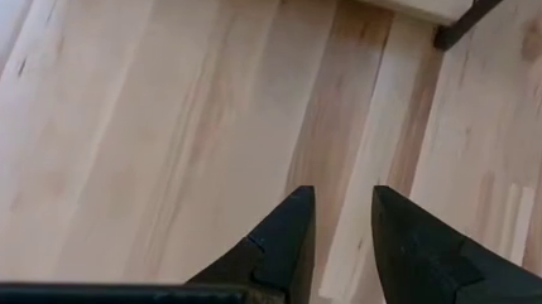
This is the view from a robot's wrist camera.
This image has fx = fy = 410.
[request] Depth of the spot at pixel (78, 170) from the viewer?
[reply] 30 cm.
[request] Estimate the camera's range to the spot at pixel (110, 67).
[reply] 31 cm.
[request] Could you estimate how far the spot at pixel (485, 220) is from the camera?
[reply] 28 cm.
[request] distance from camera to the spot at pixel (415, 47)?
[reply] 30 cm.
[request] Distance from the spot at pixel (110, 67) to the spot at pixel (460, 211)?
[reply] 27 cm.
